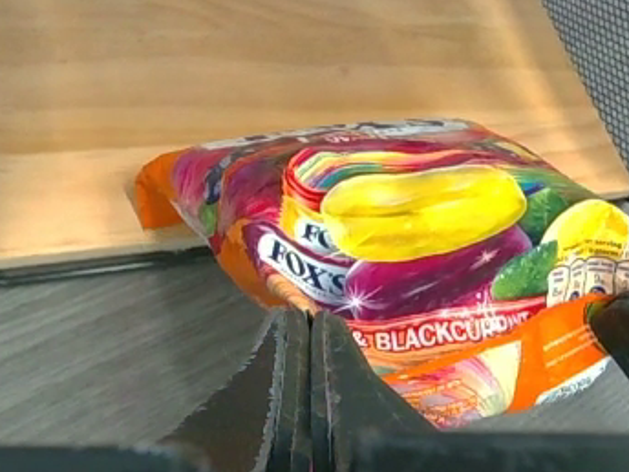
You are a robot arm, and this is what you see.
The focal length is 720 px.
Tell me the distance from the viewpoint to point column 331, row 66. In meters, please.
0.323
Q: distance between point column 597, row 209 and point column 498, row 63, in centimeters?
18.9
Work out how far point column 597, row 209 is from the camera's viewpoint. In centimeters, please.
18.3
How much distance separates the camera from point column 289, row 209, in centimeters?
18.0
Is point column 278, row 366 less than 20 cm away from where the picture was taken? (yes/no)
yes
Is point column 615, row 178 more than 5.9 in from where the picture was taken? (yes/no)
yes
